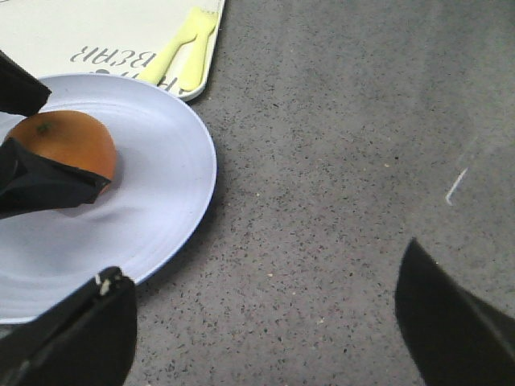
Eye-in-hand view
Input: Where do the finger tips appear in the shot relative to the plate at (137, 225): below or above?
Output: Below.
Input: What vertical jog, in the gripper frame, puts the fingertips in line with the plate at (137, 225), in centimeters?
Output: 6.3 centimetres down.
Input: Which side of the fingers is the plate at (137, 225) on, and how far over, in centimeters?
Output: 9.2 centimetres to the left.
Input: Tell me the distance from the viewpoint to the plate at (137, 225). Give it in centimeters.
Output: 29.8 centimetres.
